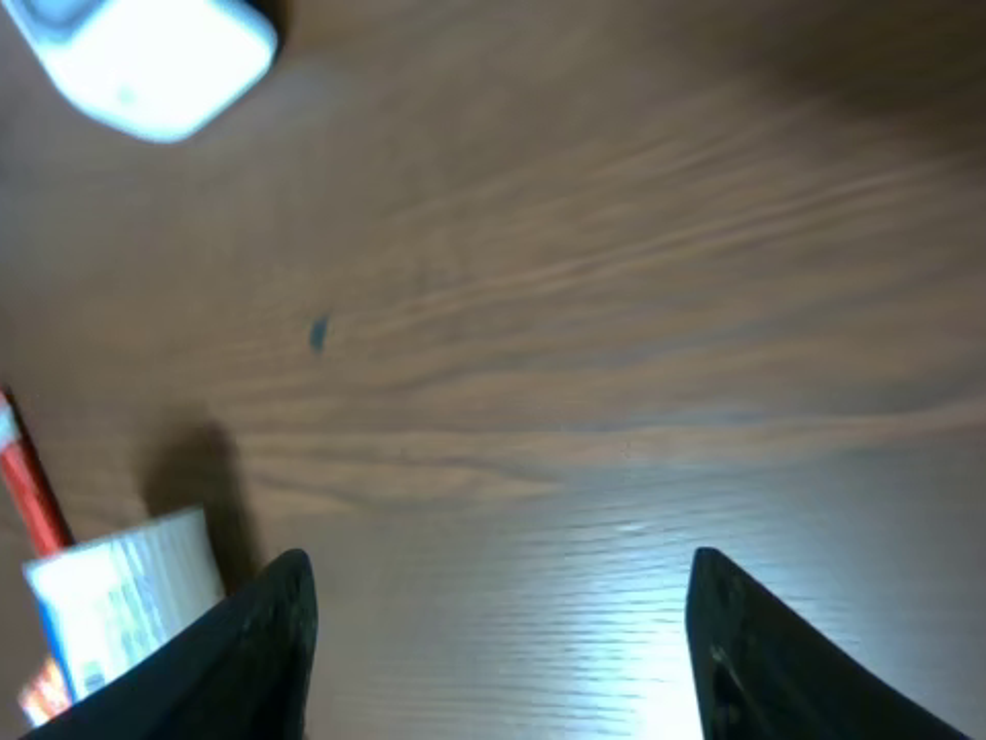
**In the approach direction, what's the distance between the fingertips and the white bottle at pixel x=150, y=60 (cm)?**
24.4 cm

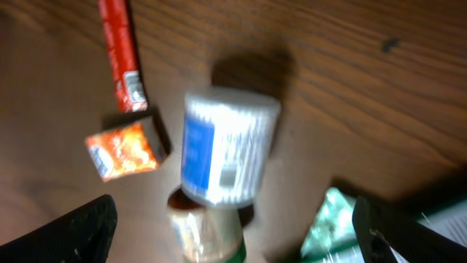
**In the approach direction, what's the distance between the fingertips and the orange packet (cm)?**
13.9 cm

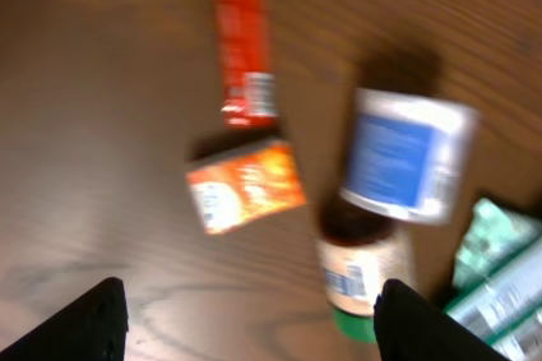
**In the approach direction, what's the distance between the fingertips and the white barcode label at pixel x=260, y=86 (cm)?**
23.0 cm

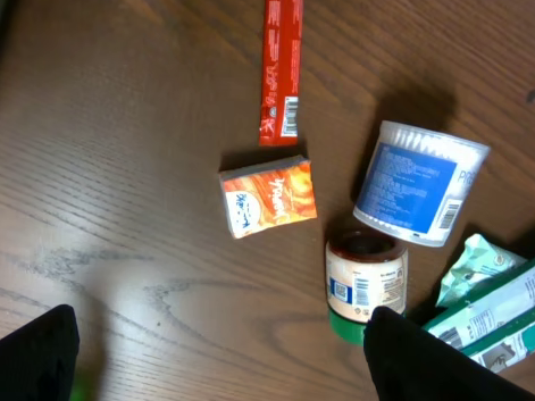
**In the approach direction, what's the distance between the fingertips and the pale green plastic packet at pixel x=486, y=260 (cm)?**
22.7 cm

